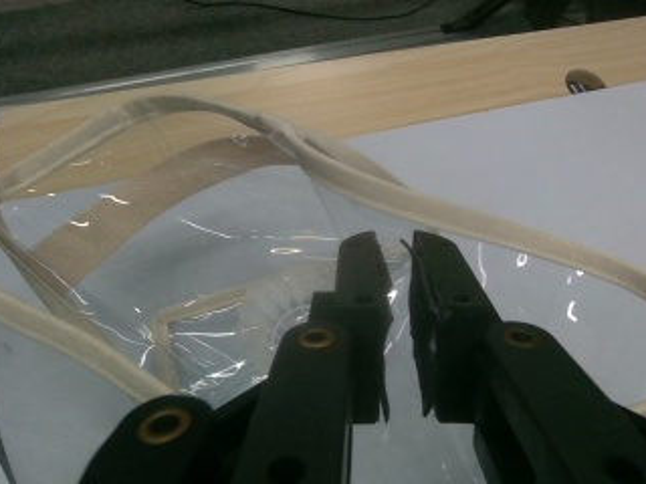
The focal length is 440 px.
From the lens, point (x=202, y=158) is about two hundred thirty-five millimetres away.
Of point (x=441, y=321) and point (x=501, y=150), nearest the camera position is point (x=441, y=321).
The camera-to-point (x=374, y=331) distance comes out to seventy-nine millimetres.
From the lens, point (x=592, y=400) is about fifty-three millimetres away.
